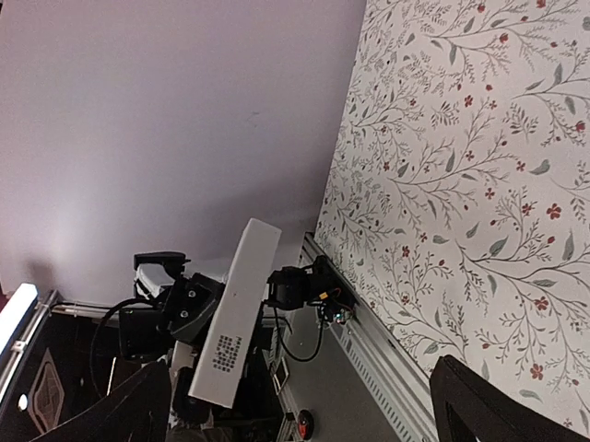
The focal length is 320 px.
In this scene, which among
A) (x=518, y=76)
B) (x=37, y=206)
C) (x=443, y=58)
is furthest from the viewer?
(x=37, y=206)

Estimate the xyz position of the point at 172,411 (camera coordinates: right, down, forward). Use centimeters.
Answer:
(-10.3, 16.1, 21.6)

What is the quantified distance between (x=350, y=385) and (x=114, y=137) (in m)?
0.761

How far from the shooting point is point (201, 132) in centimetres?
70.6

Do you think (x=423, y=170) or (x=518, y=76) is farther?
(x=423, y=170)

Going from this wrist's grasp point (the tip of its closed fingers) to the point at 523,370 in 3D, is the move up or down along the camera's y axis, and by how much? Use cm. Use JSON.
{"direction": "down", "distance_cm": 11.2}

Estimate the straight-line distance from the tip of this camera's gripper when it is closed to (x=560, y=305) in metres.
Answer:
0.296

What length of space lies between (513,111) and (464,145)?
8.8cm

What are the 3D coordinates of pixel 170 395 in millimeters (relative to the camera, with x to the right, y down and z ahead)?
(-45, 63, 94)

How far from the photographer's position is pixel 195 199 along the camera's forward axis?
0.758 m

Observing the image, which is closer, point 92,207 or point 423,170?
point 423,170

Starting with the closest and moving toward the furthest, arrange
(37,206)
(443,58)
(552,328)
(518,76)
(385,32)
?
(552,328) < (518,76) < (443,58) < (385,32) < (37,206)

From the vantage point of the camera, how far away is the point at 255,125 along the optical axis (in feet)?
2.410

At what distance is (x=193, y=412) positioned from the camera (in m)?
0.224

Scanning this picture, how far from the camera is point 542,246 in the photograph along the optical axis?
0.259 meters

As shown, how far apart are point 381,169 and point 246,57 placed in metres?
0.414

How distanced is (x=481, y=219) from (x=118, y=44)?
0.790 metres

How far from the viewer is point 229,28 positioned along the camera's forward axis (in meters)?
0.634

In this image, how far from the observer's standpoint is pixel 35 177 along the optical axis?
60.5 cm

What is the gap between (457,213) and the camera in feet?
1.260

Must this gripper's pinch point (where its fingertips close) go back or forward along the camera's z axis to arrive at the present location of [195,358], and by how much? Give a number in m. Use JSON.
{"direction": "forward", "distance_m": 0.176}

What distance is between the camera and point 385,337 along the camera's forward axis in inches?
19.67

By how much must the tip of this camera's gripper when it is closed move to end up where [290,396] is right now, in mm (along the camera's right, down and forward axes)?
(-18, 490, 767)

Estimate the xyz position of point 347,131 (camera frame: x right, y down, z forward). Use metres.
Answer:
(0.117, -0.203, 0.702)

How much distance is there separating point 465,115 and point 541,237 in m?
0.199

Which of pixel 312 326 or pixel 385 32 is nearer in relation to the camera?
pixel 385 32

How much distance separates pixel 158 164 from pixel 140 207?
0.394 ft
